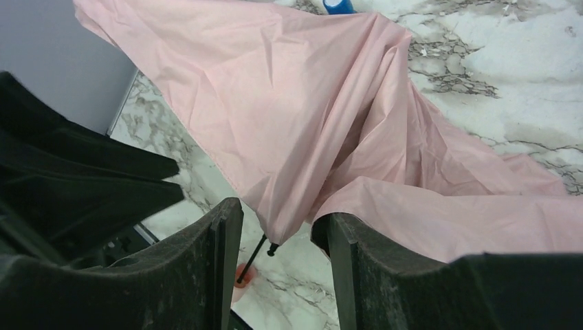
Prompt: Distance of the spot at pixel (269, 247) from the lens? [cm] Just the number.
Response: 38.8

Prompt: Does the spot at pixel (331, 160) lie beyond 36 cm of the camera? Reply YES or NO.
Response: NO.

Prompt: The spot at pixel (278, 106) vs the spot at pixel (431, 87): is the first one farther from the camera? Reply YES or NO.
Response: NO.

